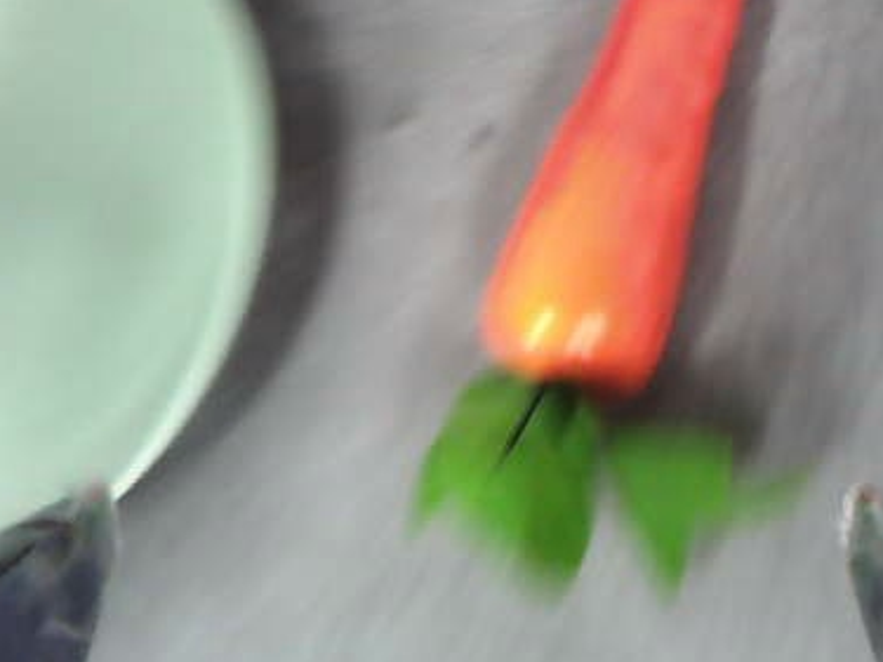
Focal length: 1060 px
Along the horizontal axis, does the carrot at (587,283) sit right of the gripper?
Yep
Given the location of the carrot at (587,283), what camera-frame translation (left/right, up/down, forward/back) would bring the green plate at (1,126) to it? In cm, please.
Right 16.2 centimeters; down 4.8 centimeters; back 8.8 centimeters
